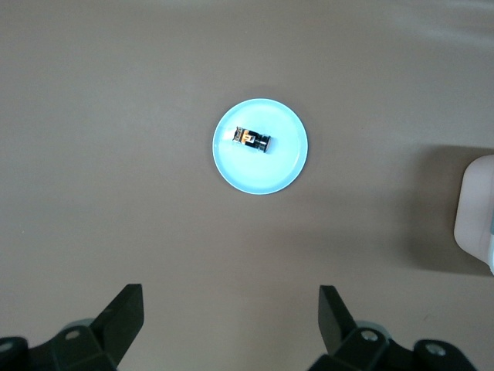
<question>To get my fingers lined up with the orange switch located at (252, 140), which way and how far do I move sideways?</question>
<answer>Right: 0.016m</answer>
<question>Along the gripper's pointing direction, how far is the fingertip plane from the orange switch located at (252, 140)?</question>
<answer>0.409m</answer>
